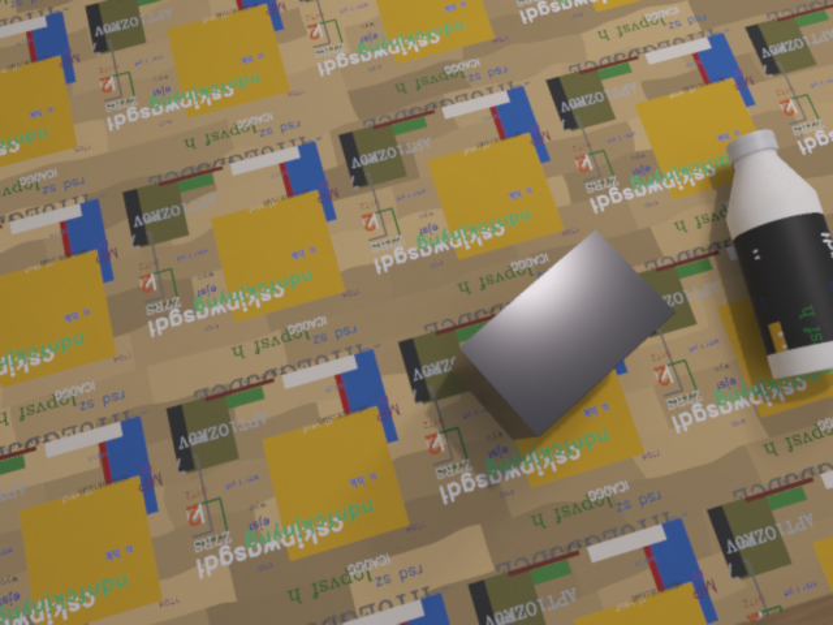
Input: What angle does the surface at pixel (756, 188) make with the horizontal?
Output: roughly 48°
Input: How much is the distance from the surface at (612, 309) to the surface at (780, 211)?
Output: roughly 14.6 centimetres
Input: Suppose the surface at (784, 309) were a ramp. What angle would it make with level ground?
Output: roughly 53°
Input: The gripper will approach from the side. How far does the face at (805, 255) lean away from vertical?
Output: roughly 78°
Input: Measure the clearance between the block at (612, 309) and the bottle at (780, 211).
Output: roughly 8.2 centimetres
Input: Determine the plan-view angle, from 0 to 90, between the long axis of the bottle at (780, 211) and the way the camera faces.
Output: roughly 9°
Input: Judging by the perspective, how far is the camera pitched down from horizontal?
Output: roughly 77°
